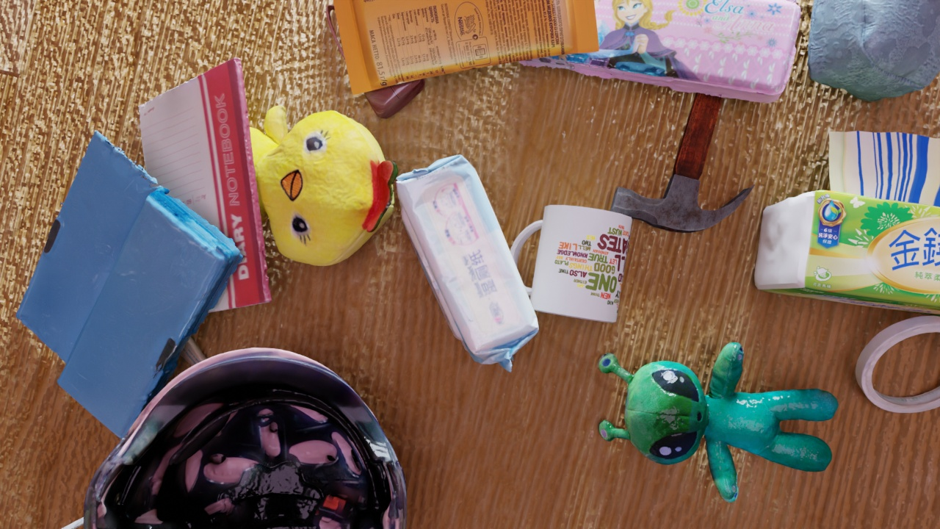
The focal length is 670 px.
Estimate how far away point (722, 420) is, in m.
0.539
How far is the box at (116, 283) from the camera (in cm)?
59.7
